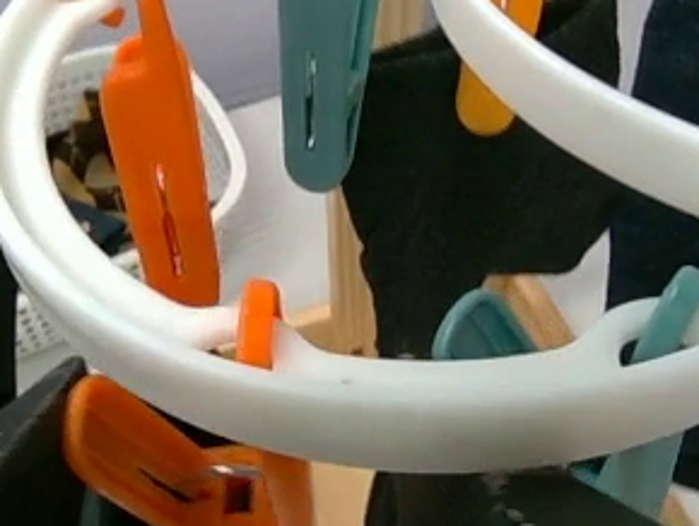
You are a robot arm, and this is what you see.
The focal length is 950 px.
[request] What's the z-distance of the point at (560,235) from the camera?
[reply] 27.2 cm.
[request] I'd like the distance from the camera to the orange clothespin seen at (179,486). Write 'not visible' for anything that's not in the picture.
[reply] 13.9 cm.
